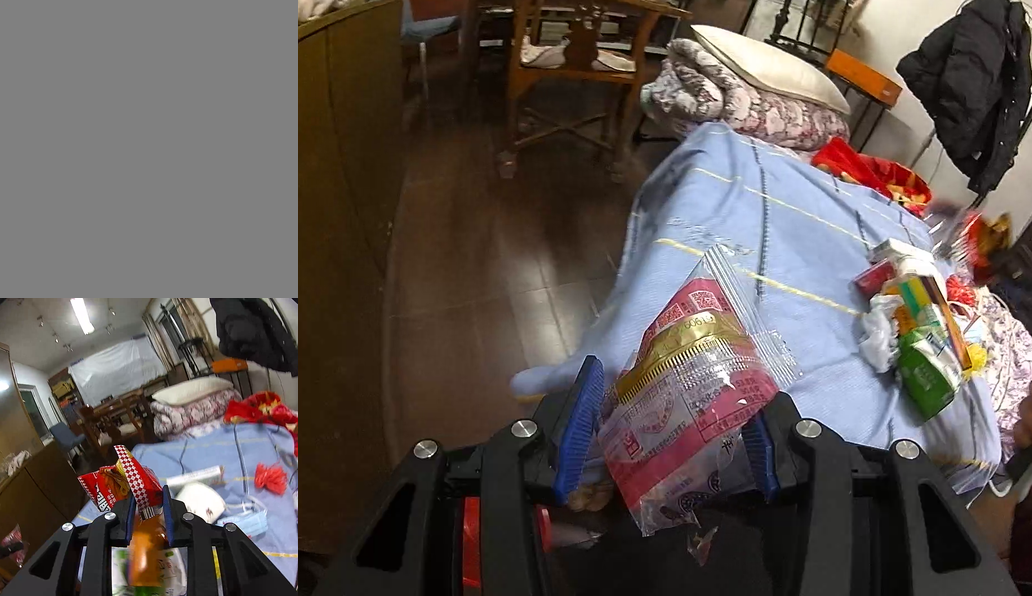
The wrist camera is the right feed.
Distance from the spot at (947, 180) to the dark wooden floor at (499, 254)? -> 1777 millimetres.
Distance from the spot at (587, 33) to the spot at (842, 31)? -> 1530 millimetres.
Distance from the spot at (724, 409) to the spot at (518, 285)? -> 837 millimetres.
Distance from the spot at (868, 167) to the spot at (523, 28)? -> 1214 millimetres.
